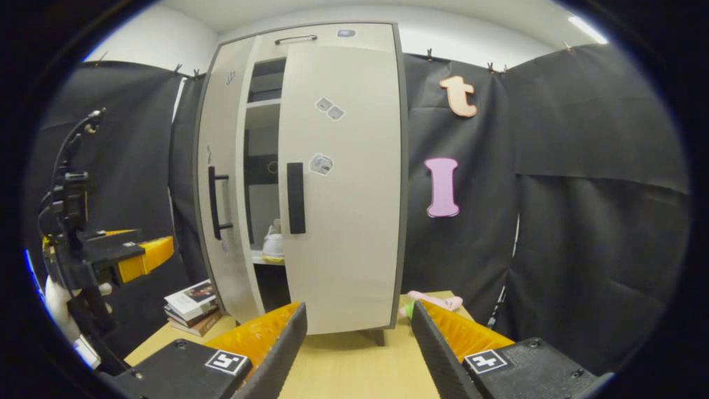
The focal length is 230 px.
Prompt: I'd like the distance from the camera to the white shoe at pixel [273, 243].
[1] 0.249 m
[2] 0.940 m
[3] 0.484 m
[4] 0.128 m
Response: [3] 0.484 m

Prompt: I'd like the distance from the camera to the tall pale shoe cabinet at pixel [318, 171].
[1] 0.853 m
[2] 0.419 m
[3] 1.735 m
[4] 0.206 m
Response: [2] 0.419 m

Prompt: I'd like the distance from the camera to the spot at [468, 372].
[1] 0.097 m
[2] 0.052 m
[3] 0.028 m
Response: [2] 0.052 m

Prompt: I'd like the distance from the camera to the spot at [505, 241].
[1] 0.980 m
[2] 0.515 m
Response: [1] 0.980 m

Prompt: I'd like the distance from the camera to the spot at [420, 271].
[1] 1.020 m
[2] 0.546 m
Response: [1] 1.020 m

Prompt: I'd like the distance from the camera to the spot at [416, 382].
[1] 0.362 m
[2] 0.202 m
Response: [1] 0.362 m

